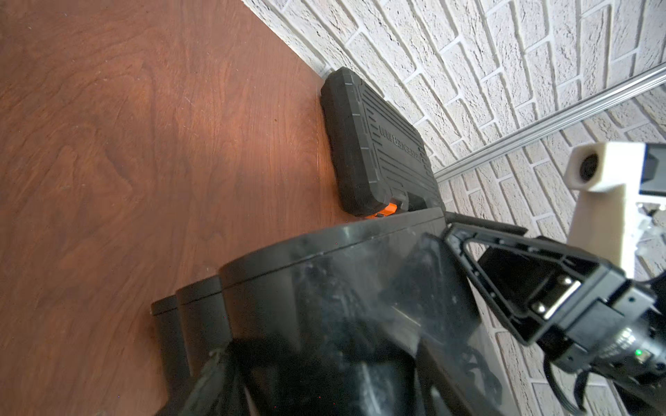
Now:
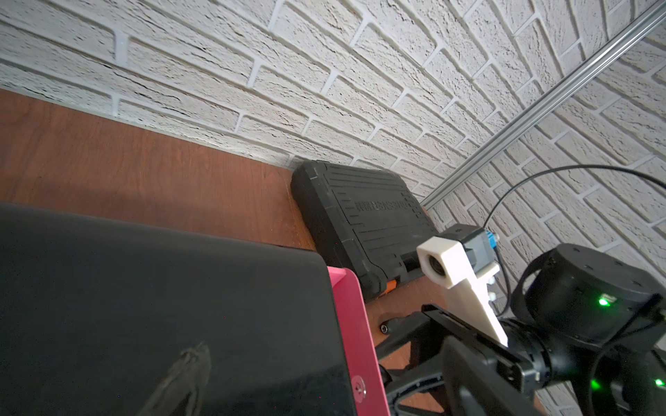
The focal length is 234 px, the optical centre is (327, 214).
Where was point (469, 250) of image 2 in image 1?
moved
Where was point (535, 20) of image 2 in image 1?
[608, 5]
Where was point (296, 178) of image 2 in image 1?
[330, 82]
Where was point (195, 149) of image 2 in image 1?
[240, 7]
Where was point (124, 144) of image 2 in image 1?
out of view
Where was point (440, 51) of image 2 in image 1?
[509, 2]
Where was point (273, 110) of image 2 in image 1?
[327, 1]
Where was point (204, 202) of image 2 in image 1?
[240, 57]
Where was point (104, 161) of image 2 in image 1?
out of view
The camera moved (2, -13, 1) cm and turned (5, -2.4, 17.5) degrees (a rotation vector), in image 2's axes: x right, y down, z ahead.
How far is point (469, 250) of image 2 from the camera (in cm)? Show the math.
Match in image 1: it moved, so can't triangulate
Depth ≈ 18.7 cm
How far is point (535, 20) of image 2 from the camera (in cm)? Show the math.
Match in image 1: (608, 5)
Lens distortion: small, but non-square pixels can throw off triangulation
Depth ≈ 46.4 cm
